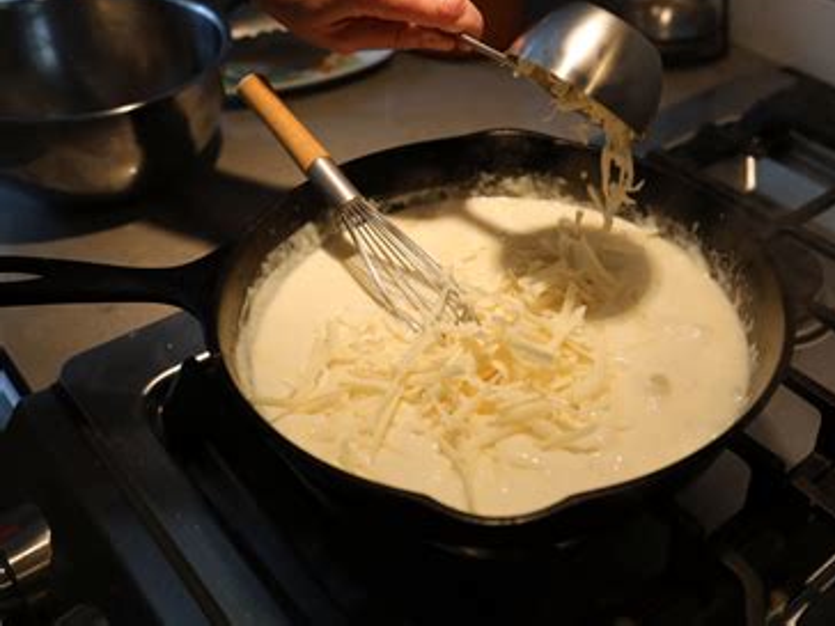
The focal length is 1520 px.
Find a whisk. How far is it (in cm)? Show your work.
Pixel: (363, 225)
Edges: (244, 79), (453, 319)
Apparent size = √((453 - 244)² + (319 - 79)²) = 318 px
Actual size ≈ 16.0 cm
Depth = focal length · actual size / apparent size = 1520 · 16.0 / 318 = 76.5 cm
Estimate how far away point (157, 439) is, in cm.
67.8
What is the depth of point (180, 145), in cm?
82.7
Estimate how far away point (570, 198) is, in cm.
83.0
